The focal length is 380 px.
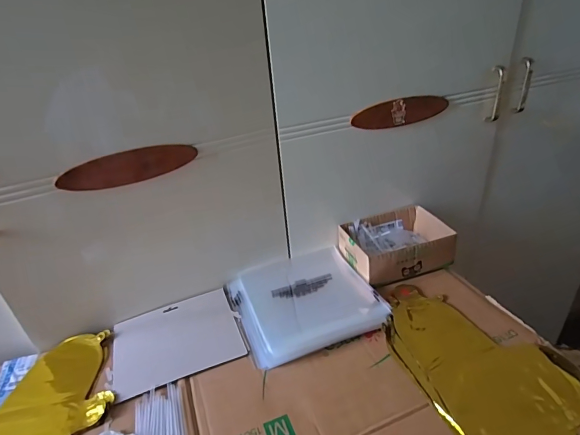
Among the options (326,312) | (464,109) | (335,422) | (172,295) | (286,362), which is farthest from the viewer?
(464,109)

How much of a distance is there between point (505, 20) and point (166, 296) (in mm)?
808

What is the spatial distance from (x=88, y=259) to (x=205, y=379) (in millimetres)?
280

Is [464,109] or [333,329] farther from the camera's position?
[464,109]

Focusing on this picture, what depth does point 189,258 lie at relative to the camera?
70.7 centimetres

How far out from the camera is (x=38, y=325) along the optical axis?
1.984ft

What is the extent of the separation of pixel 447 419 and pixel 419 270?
272 millimetres

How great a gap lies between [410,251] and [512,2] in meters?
0.48

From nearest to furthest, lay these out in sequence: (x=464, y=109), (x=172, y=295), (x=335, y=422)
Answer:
1. (x=335, y=422)
2. (x=172, y=295)
3. (x=464, y=109)

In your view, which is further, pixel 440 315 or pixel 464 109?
pixel 464 109

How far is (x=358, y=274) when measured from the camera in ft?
2.28

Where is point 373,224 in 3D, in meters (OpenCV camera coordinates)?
(0.171, 0.014, 0.783)

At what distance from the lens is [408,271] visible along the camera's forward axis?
69.3 centimetres

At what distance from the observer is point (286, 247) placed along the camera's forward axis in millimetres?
753

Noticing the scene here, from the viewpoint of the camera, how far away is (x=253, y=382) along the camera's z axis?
543mm

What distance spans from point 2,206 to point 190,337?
0.33 metres

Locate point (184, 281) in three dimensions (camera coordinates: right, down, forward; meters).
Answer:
(-0.195, 0.118, 0.707)

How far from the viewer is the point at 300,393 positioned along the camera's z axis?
523 mm

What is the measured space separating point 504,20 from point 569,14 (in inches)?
21.54

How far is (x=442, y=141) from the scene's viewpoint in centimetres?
83.6

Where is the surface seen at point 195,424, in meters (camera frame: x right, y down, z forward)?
(-0.123, 0.270, 0.497)

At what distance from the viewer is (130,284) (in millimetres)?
674

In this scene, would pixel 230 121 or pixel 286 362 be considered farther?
pixel 230 121
